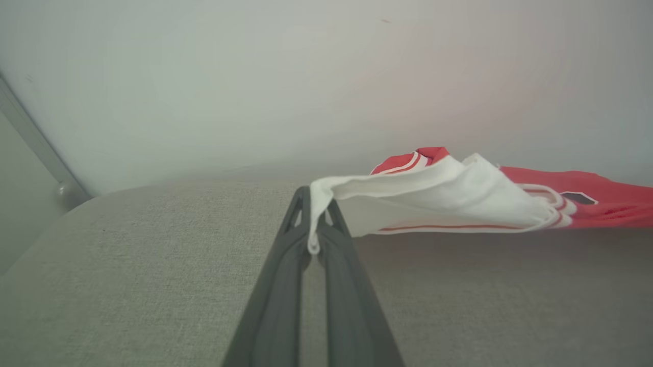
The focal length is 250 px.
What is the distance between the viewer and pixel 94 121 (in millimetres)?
407

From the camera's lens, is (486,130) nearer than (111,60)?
No

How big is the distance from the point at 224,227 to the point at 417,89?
32.3cm

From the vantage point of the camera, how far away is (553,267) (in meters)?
0.231

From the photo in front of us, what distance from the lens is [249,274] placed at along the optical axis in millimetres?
212

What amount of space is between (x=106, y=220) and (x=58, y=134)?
31.4 cm

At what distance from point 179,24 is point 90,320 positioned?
1.105 ft

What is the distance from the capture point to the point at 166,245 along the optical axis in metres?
0.233

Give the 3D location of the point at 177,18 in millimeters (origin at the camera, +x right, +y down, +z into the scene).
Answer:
(-190, -201, 315)

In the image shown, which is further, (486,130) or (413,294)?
(486,130)

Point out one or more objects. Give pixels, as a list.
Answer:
- white sleeve [434, 189]

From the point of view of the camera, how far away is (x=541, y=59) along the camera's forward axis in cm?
34.3

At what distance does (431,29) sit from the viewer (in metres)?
0.323

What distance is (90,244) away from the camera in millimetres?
232

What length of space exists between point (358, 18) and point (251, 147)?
0.852 feet

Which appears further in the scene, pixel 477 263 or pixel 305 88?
pixel 305 88

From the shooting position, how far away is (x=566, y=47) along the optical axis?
33.3 cm

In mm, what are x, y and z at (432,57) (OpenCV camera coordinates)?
(149, -163, 345)
